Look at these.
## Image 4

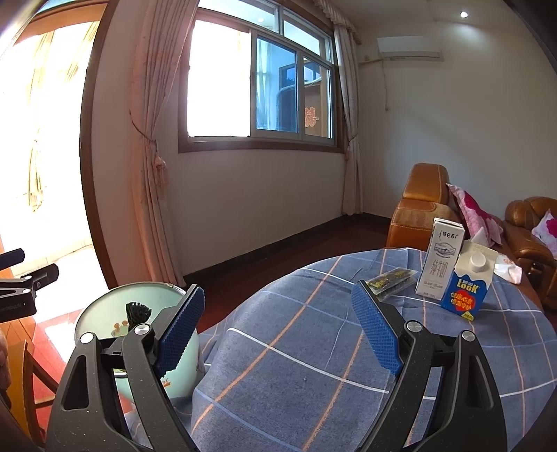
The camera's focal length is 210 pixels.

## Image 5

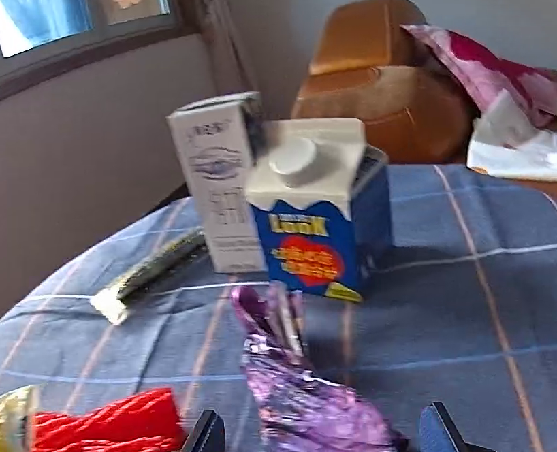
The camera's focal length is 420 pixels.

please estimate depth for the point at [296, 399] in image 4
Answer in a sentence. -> From the look of it, the point at [296, 399] in image 4 is 0.5 ft from the camera.
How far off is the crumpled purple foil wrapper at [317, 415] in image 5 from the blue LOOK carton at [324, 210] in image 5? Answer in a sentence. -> The crumpled purple foil wrapper at [317, 415] in image 5 lies at a distance from the blue LOOK carton at [324, 210] in image 5 of about 0.4 ft.
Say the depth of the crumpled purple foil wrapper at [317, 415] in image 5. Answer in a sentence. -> The camera is separated from the crumpled purple foil wrapper at [317, 415] in image 5 by 0.5 ft.
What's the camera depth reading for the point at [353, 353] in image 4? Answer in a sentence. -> Looking through the camera, the point at [353, 353] in image 4 is about 0.7 ft away.
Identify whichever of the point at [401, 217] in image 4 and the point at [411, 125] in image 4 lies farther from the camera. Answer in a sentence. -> Out of the point at [401, 217] in image 4 and the point at [411, 125] in image 4, the one further from the camera is the point at [411, 125] in image 4.
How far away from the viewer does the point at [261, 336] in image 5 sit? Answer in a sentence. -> The point at [261, 336] in image 5 appears at a camera distance of 0.7 ft.
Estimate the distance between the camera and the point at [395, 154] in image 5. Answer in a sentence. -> The point at [395, 154] in image 5 has a depth from the camera of 3.4 ft.
